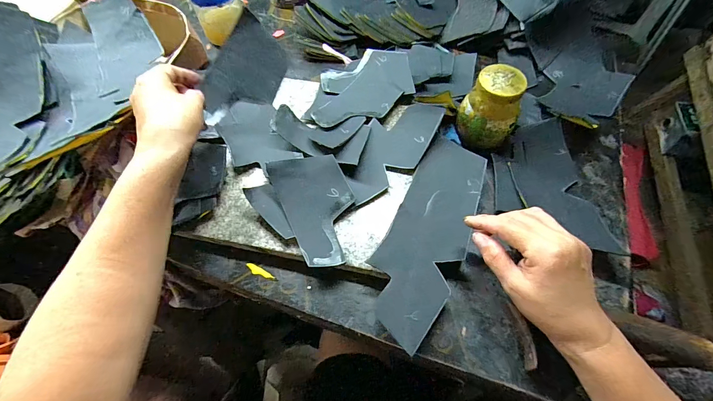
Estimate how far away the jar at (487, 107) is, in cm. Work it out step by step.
Opposite edges: (511, 65), (469, 148)
Actual size ≈ 11.6 cm
Apparent size = √((511 - 469)² + (148 - 65)²) = 93 px
Focal length ≈ 320 px
Depth = focal length · actual size / apparent size = 320 · 11.6 / 93 = 39.9 cm
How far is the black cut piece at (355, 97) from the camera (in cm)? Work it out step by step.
Opposite edges: (307, 111), (414, 87)
Actual size ≈ 15.6 cm
Apparent size = √((414 - 307)² + (111 - 87)²) = 110 px
Depth = focal length · actual size / apparent size = 320 · 15.6 / 110 = 45.4 cm
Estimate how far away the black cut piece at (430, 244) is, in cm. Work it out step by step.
Opposite edges: (476, 153), (384, 327)
Actual size ≈ 21.2 cm
Apparent size = √((476 - 384)² + (327 - 153)²) = 197 px
Depth = focal length · actual size / apparent size = 320 · 21.2 / 197 = 34.4 cm
